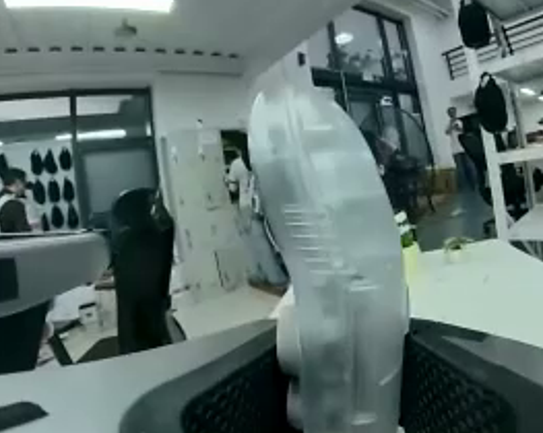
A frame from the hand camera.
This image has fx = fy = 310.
In the real scene, pixel (397, 89) and pixel (372, 19) are separated by 6 ft, point to point.
Pixel (424, 289) has a depth from the camera of 2 ft.
Seen from the camera, pixel (397, 89) lies at a depth of 20 ft.
Depth comparison of pixel (96, 332) and pixel (263, 77): the farther is pixel (263, 77).
The difference in camera distance, pixel (372, 19) minus pixel (147, 19), is 10 ft.
A straight line from pixel (157, 25) to pixel (96, 332) would be 10 ft long.
The depth at pixel (157, 25) is 10 ft.
